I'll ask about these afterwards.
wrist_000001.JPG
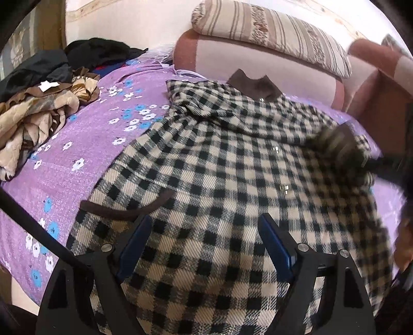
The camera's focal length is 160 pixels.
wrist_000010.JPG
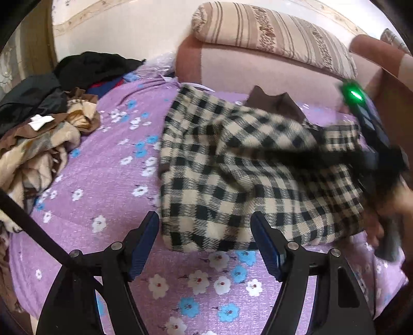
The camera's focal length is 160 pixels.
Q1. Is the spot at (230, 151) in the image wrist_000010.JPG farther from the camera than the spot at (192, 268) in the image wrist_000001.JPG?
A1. yes

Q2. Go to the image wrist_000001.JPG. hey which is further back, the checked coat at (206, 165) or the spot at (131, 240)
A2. checked coat at (206, 165)

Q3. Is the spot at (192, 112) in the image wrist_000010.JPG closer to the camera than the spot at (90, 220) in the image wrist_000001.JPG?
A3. no

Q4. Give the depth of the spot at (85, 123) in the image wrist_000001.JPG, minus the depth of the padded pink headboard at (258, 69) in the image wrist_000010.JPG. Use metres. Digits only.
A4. -0.188

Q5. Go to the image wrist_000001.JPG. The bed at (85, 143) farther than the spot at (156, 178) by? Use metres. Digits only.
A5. 0.046

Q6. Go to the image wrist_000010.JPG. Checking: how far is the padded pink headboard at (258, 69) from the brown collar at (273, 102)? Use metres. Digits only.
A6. 0.186

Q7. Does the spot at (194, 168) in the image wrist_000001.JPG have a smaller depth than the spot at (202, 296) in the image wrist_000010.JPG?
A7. no

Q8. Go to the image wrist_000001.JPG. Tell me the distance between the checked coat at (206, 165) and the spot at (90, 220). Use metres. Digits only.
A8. 0.148

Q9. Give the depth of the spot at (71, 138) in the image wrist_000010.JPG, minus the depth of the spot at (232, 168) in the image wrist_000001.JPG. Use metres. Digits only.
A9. 0.037

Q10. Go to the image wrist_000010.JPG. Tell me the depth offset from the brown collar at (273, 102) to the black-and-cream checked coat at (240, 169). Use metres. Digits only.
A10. -0.202

